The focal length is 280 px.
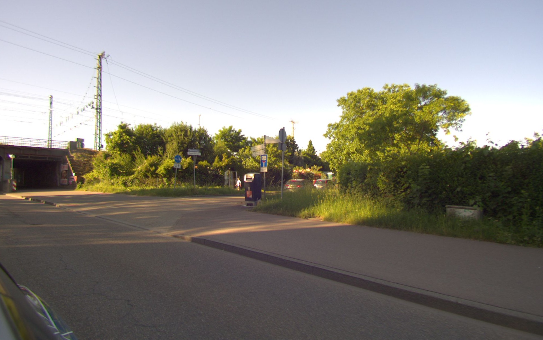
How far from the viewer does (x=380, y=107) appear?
117ft

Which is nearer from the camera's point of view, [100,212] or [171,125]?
[100,212]

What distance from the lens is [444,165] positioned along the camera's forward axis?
8199 millimetres

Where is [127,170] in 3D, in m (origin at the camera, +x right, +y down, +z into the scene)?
(-17.98, 0.14, 36.38)

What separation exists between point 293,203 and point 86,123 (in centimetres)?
5553

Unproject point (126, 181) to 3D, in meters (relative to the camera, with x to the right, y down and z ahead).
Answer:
(-15.25, 1.35, 30.66)

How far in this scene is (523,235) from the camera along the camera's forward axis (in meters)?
6.24

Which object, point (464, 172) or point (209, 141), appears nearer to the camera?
point (464, 172)

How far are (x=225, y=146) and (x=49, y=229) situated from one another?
48.3 meters

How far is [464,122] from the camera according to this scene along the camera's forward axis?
1005 centimetres

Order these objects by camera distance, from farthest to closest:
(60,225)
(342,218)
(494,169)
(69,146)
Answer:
1. (69,146)
2. (60,225)
3. (342,218)
4. (494,169)

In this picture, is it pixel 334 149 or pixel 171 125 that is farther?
pixel 171 125

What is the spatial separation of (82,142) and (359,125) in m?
42.0

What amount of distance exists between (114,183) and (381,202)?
2952 cm

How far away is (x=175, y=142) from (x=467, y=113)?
128ft

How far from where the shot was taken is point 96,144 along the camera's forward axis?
46.3 meters

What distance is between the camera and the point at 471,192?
24.3 ft

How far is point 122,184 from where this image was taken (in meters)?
30.6

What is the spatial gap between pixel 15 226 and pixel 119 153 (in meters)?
35.8

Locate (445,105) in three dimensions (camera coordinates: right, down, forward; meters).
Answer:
(6.18, -2.14, 9.81)

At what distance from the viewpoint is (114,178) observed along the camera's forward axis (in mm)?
31218

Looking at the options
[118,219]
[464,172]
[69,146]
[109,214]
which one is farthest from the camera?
[69,146]

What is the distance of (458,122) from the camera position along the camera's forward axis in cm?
1003
